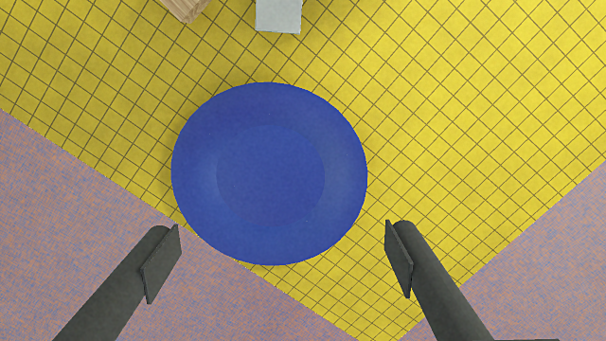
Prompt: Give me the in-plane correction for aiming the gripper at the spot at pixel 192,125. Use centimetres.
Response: left 10.0, up 1.7

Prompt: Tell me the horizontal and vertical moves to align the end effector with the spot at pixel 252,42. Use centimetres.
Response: left 3.8, up 9.7

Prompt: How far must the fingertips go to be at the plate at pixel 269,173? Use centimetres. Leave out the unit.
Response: 21.9

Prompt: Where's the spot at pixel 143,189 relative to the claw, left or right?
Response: left

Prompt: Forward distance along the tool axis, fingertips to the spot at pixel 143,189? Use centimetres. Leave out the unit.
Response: 21.9

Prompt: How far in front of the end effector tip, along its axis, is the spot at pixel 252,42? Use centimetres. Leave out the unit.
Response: 21.3

